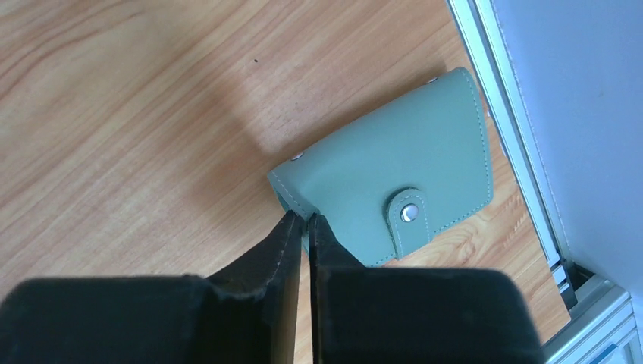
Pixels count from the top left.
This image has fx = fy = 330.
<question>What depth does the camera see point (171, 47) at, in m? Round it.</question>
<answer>0.12 metres</answer>
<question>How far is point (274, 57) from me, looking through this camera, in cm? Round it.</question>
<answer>13 centimetres</answer>
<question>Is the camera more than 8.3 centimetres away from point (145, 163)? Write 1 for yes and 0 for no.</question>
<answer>1</answer>
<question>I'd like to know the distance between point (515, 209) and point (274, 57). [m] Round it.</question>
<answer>0.19 metres</answer>
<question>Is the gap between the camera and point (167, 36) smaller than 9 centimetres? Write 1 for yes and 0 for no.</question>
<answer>0</answer>
